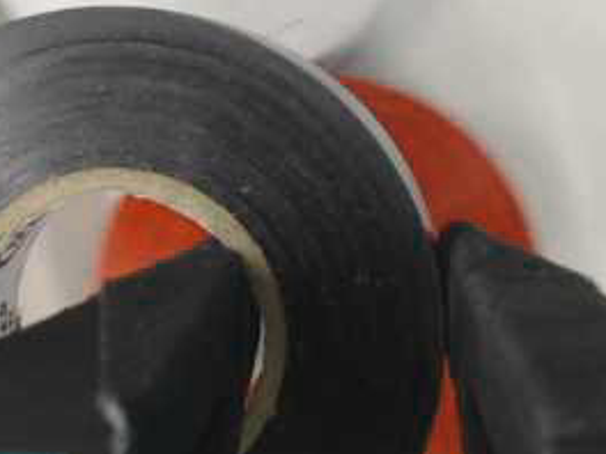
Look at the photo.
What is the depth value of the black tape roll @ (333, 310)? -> about 14.6 cm
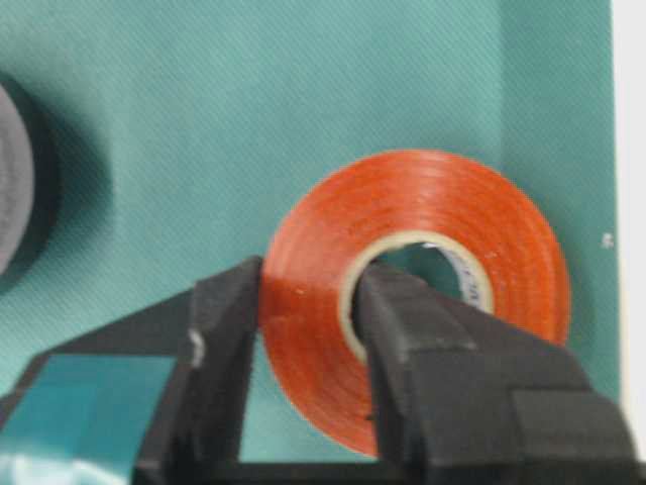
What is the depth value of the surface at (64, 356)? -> about 8.7 cm
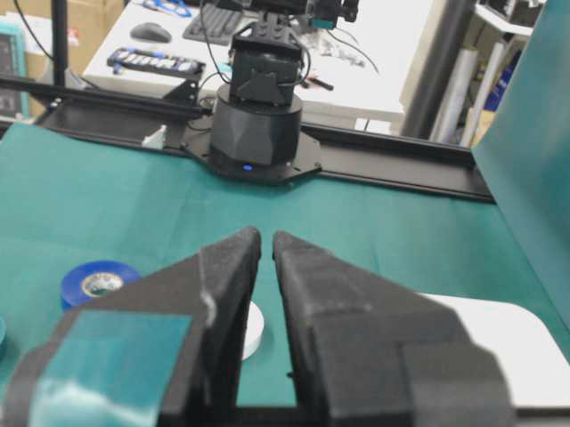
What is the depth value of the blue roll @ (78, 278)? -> about 53.7 cm
